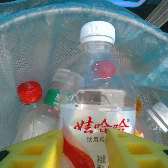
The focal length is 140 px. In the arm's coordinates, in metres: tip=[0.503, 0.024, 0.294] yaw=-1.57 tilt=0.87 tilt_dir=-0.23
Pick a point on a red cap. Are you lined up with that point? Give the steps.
Red cap: pixel (29, 92)
Where the gripper would land if lowered vertically: (84, 136)
Offset right in the image ~ -0.049 m
Offset up in the image ~ 0.053 m
Image right, in the arm's axes = (cos(yaw), sin(yaw)) = (cos(-1.57), sin(-1.57)) = (0.001, -1.000)
Image up, in the arm's axes = (-sin(yaw), cos(yaw)) = (1.000, 0.001)
Move = offset right * image right + offset up * image up = -0.049 * (0.001, -1.000) + 0.053 * (1.000, 0.001) = (0.053, 0.049) m
Goal = tip + move = (0.503, 0.024) + (0.053, 0.049) = (0.556, 0.073) m
Length of the move = sqrt(0.053**2 + 0.049**2) = 0.072 m
Lined up (within 0.02 m)? 0.072 >= 0.02, so no
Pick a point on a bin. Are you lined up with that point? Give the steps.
Bin: pixel (22, 21)
Where the gripper would land if lowered vertically: (84, 136)
Offset right in the image ~ -0.052 m
Offset up in the image ~ 0.084 m
Image right, in the arm's axes = (cos(yaw), sin(yaw)) = (cos(-1.57), sin(-1.57)) = (0.001, -1.000)
Image up, in the arm's axes = (-sin(yaw), cos(yaw)) = (1.000, 0.001)
Move = offset right * image right + offset up * image up = -0.052 * (0.001, -1.000) + 0.084 * (1.000, 0.001) = (0.084, 0.052) m
Goal = tip + move = (0.503, 0.024) + (0.084, 0.052) = (0.587, 0.076) m
Length of the move = sqrt(0.084**2 + 0.052**2) = 0.099 m
Lined up (within 0.02 m)? 0.099 >= 0.02, so no
